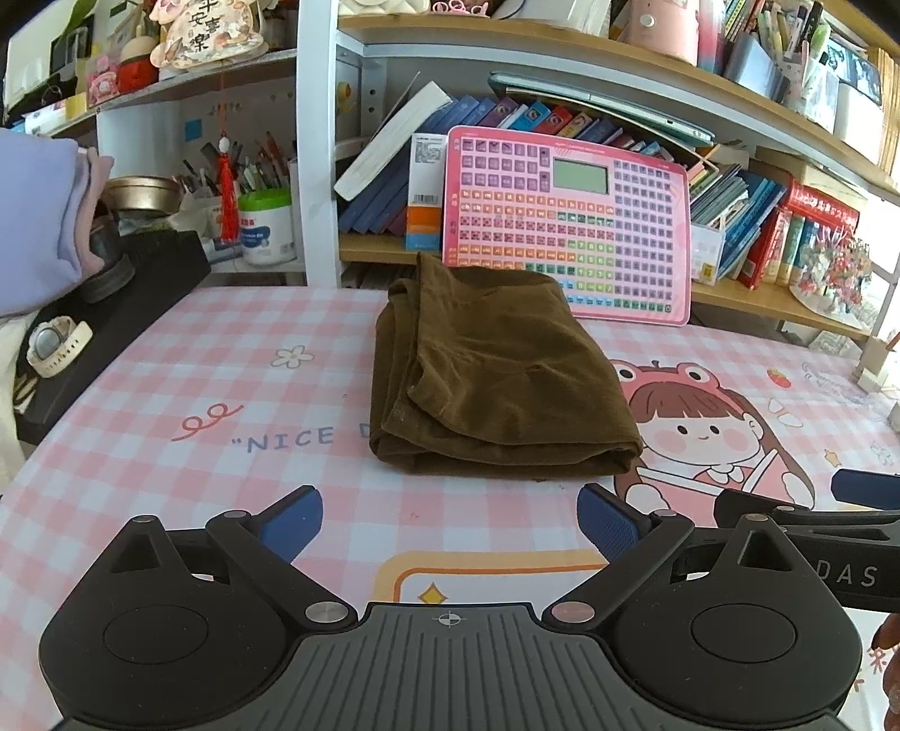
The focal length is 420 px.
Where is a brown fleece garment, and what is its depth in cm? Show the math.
Pixel: (489, 382)
Edges: (374, 361), (616, 374)
Size in the image = sqrt((616 - 374)**2 + (374 - 361)**2) = 242 px
Physical size ~ 16.6 cm
Distance from the camera = focal length * physical size / size in the image = 420 * 16.6 / 242 = 28.8 cm
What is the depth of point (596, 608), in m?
0.060
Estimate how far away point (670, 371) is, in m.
0.383
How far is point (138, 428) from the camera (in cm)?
26.9
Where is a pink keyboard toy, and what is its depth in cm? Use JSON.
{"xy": [592, 216], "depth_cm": 43.5}
